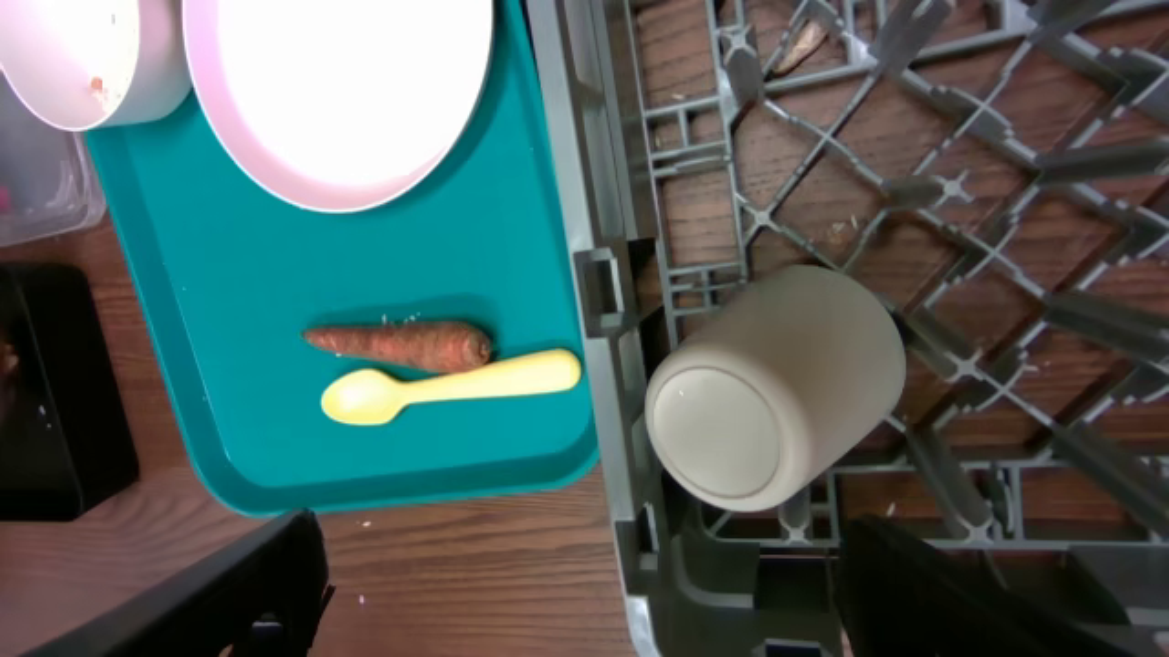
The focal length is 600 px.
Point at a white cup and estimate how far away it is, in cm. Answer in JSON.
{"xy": [773, 391], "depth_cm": 16.6}
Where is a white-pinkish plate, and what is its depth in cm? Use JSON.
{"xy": [338, 81], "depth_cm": 31.8}
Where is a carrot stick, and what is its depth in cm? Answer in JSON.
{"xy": [444, 347], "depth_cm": 30.3}
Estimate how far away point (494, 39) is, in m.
0.273
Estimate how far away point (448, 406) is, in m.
0.340
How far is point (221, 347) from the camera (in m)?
0.386
